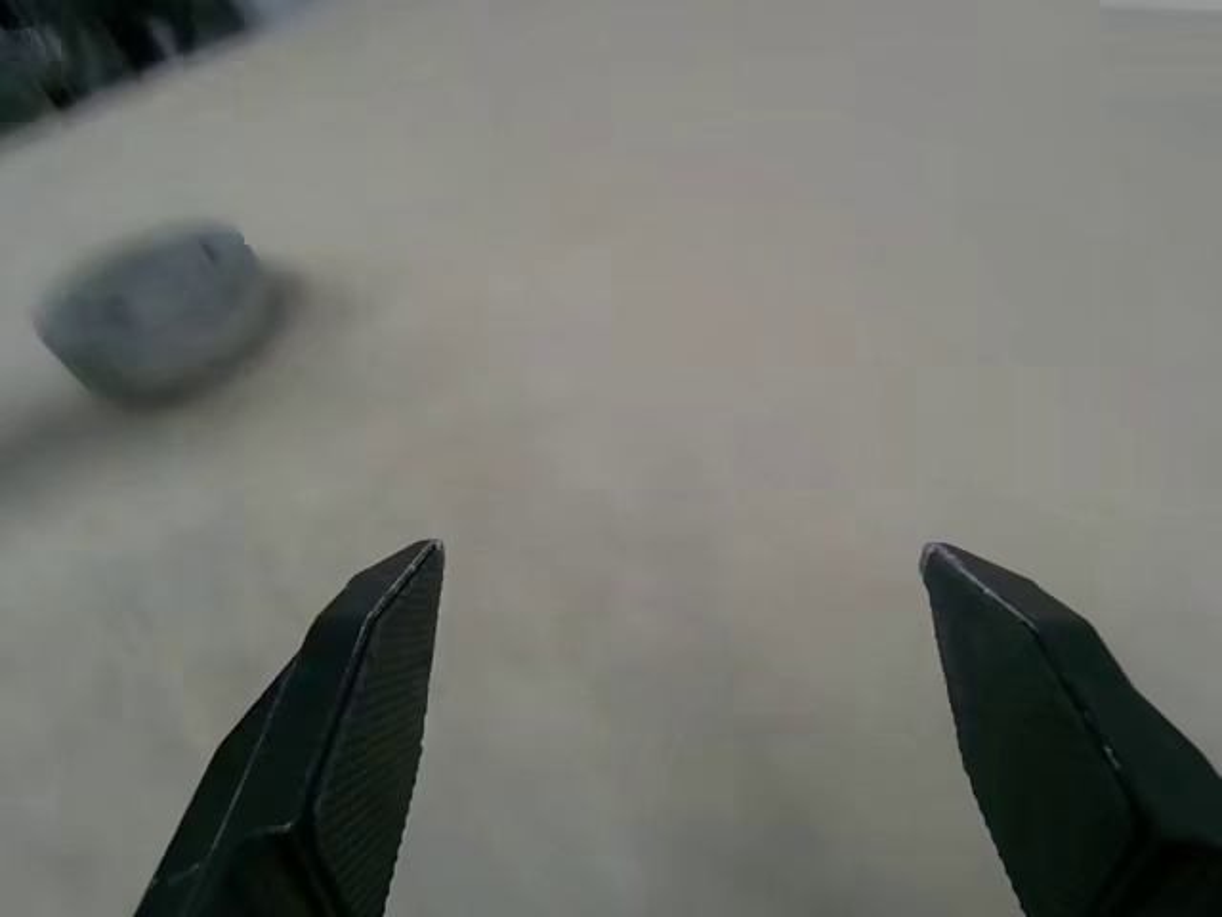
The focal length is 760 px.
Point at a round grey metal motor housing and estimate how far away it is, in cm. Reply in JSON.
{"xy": [210, 306], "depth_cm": 32.8}
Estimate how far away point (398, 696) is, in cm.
8.3
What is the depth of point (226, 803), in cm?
6.2
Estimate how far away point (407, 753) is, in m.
0.084
